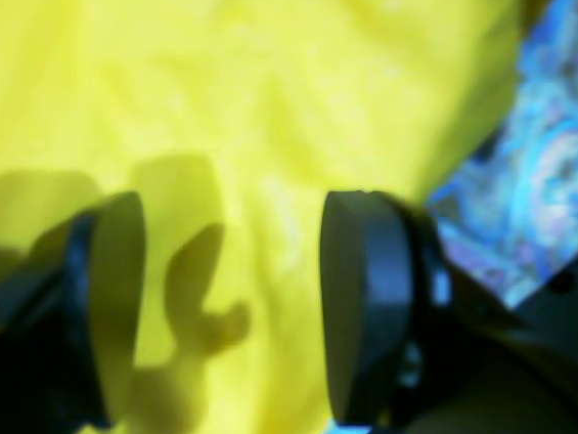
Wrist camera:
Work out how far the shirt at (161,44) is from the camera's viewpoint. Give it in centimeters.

about 16.9 cm

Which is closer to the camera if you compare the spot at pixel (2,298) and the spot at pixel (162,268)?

the spot at pixel (2,298)

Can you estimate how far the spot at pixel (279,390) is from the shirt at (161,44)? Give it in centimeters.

about 11.4 cm

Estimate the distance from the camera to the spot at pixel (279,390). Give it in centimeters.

about 17.8 cm

